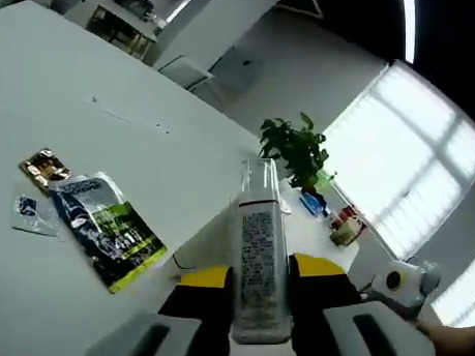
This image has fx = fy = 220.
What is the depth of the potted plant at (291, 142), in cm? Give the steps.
Physical size: about 34.6 cm
Edge pixels: (266, 119), (320, 169)
Size in the image = sqrt((320 - 266)^2 + (169 - 119)^2) = 74 px
Depth = focal length * physical size / size in the image = 220 * 34.6 / 74 = 102.9 cm
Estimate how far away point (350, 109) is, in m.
2.46
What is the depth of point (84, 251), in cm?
17.3
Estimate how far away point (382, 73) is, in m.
2.32
